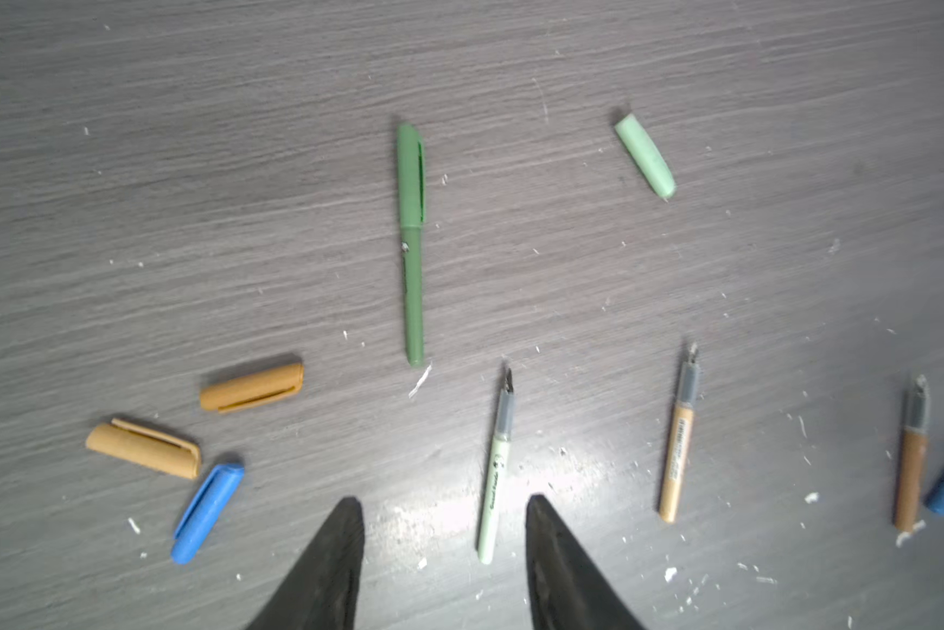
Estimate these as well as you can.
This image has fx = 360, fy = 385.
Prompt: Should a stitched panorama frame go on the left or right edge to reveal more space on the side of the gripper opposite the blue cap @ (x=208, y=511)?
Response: Right.

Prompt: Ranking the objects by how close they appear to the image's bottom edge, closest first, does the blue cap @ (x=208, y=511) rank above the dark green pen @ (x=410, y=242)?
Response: Yes.

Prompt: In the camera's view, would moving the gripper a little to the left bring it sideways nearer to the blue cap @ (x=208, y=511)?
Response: Yes.

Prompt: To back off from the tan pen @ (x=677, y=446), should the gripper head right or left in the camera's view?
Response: Left.

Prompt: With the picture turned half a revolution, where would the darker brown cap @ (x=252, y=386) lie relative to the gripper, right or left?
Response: Right.

